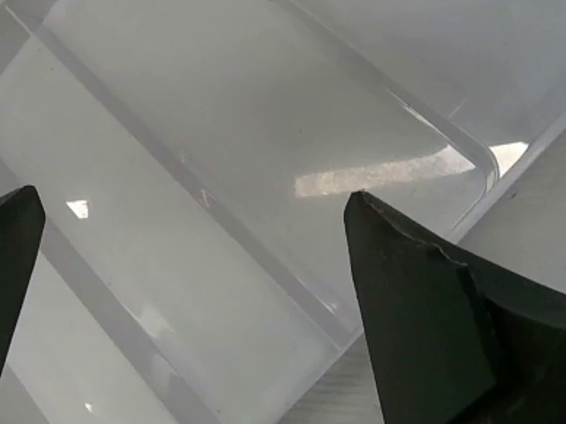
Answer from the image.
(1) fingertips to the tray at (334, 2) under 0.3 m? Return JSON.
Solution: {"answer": true}
